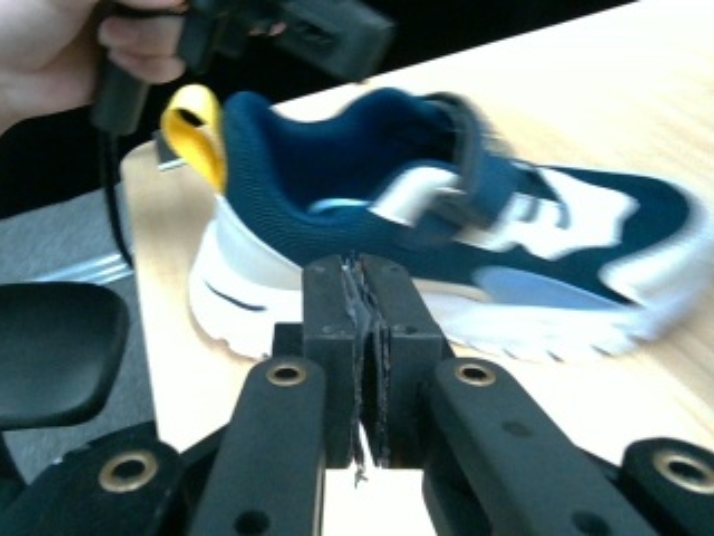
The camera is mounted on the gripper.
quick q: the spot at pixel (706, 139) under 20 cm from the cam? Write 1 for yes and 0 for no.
0
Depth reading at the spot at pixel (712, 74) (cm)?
36 cm
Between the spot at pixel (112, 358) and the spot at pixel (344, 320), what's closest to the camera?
The spot at pixel (344, 320)
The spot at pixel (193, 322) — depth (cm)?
24 cm
